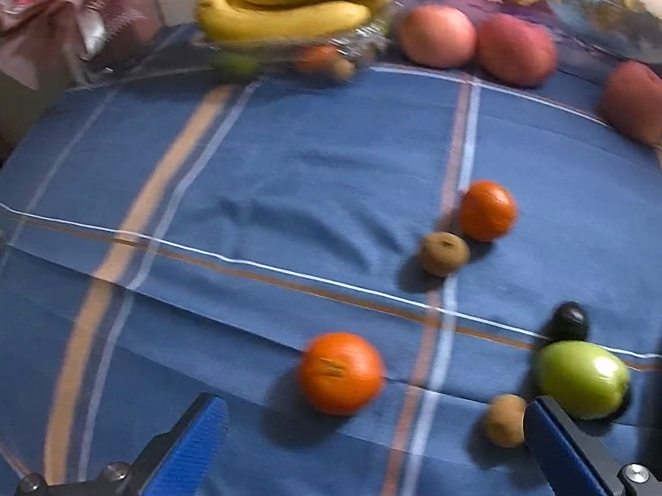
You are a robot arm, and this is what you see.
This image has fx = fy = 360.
Scanning the image column by column from right to left, which do you reach first, the orange @ column 341, row 373 or the dark plum?
=> the dark plum
To shift a digital zoom from framing the green apple to framing the orange @ column 341, row 373, which horizontal direction must the view pan in the image, right or left?
=> left
